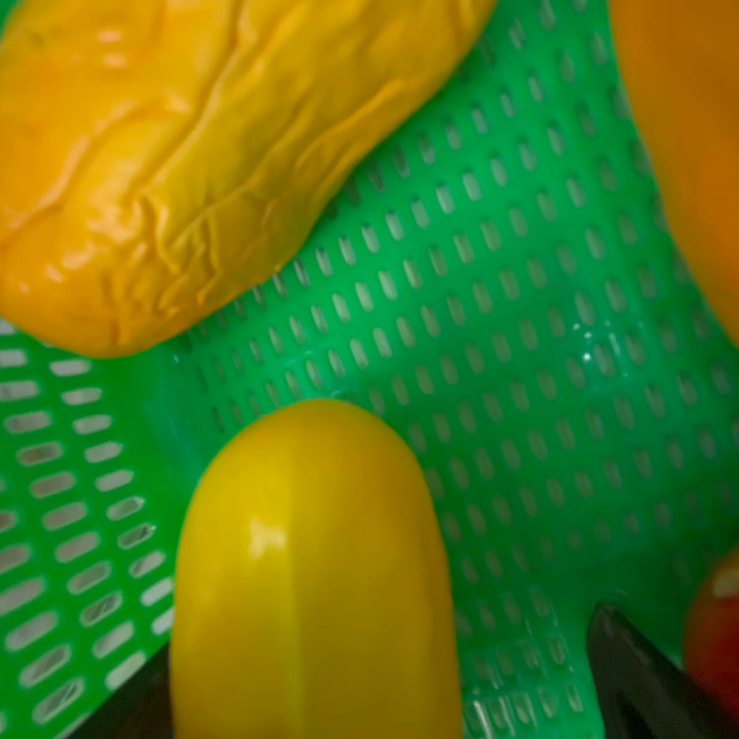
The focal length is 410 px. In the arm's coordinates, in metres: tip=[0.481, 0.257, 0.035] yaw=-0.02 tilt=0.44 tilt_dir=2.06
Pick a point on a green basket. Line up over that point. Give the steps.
Green basket: at (484, 301)
Spot straight below the gripper: (407, 622)
Error right in the image ~ 0.015 m
Error up in the image ~ 0.069 m
Image right, in the arm's axes = (cos(yaw), sin(yaw)) = (cos(-0.02), sin(-0.02)) = (1.000, -0.020)
Image up, in the arm's axes = (-sin(yaw), cos(yaw)) = (0.020, 1.000)
Move = error right * image right + error up * image up = 0.015 * (1.000, -0.020) + 0.069 * (0.020, 1.000) = (0.016, 0.069) m
New position = tip + move = (0.481, 0.257) + (0.016, 0.069) = (0.497, 0.326) m
Distance to move = sqrt(0.016**2 + 0.069**2) = 0.071 m
Lined up before the move (within 0.02 m)? 0.071 >= 0.02, so no
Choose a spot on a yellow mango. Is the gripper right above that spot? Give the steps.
Yellow mango: at (151, 145)
Spot straight below the gripper: (407, 622)
Error right in the image ~ -0.040 m
Error up in the image ~ 0.090 m
Image right, in the arm's axes = (cos(yaw), sin(yaw)) = (cos(-0.02), sin(-0.02)) = (1.000, -0.020)
Image up, in the arm's axes = (-sin(yaw), cos(yaw)) = (0.020, 1.000)
Move = error right * image right + error up * image up = -0.040 * (1.000, -0.020) + 0.090 * (0.020, 1.000) = (-0.038, 0.091) m
New position = tip + move = (0.481, 0.257) + (-0.038, 0.091) = (0.443, 0.348) m
Distance to move = sqrt((-0.038)**2 + 0.091**2) = 0.099 m
Lined up (within 0.02 m)? 0.099 >= 0.02, so no
